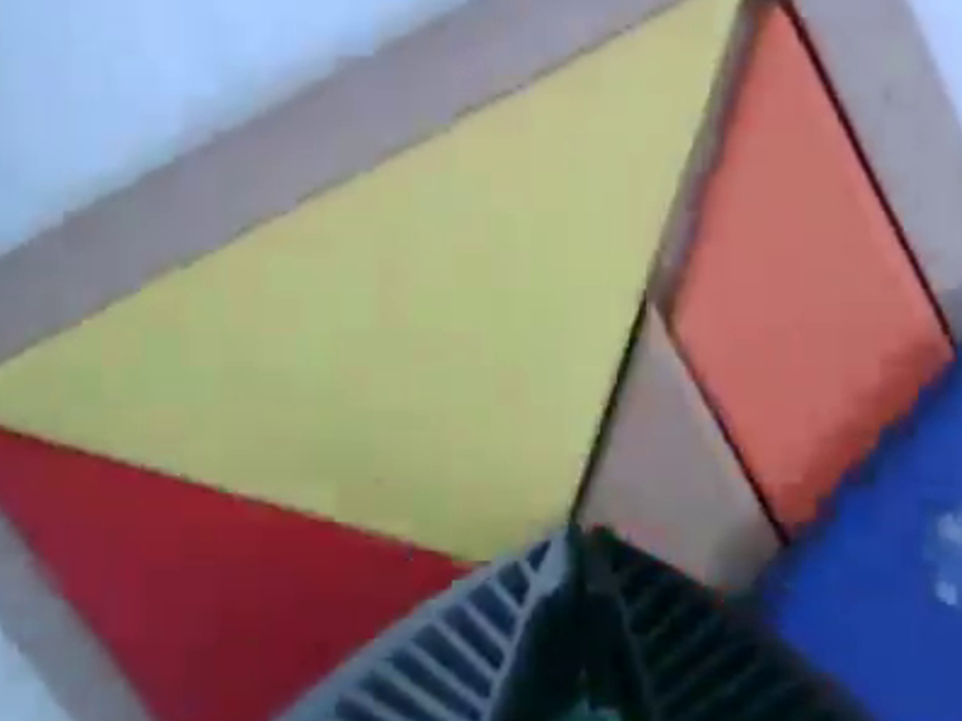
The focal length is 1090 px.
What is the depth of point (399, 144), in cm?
10.9
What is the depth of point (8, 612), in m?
0.126
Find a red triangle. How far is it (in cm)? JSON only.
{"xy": [222, 598], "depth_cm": 12.4}
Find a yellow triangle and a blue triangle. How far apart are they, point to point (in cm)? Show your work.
Yellow triangle: at (389, 360), depth ~ 11.5 cm
Blue triangle: at (914, 591), depth ~ 11.7 cm
Difference across the image ~ 6.1 cm
Depth difference = 11.7 - 11.5 = 0.2 cm
Distance = sqrt(difference across the image**2 + depth difference**2) = sqrt(6.1**2 + 0.2**2) = 6.1 cm
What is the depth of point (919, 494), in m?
0.114
